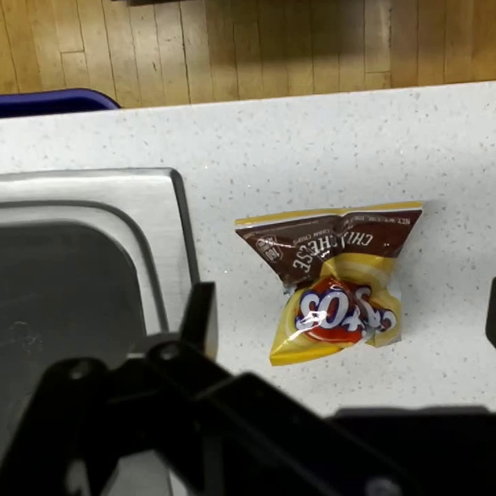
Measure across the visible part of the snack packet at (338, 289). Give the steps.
Actual size ≈ 9.6 cm
Edges: (327, 209), (346, 346)
Apparent size = √((346 − 327)² + (346 − 209)²) = 138 px
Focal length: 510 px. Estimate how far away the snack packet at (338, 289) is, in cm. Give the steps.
Depth = focal length × actual size ÷ apparent size = 510 × 9.6 ÷ 138 = 35.5 cm
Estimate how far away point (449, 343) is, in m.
0.405
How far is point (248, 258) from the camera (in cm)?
39.3
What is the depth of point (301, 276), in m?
0.350
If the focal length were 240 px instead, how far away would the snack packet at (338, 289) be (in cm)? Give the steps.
Depth = focal length × actual size ÷ apparent size = 240 × 9.6 ÷ 138 = 16.7 cm
